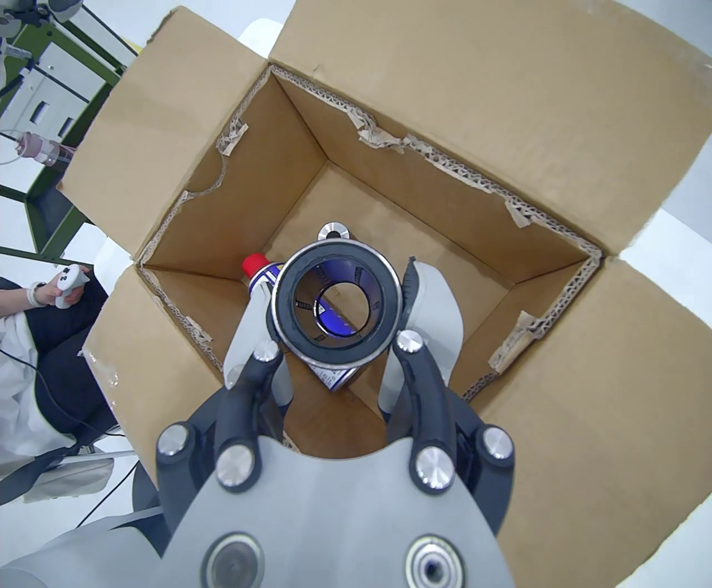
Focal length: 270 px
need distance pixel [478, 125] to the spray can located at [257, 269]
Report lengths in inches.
about 10.8 inches
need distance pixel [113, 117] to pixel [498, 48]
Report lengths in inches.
about 12.9 inches
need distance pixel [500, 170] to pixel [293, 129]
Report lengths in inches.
about 9.1 inches
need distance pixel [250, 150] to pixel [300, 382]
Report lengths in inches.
about 9.5 inches
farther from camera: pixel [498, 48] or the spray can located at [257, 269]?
the spray can located at [257, 269]
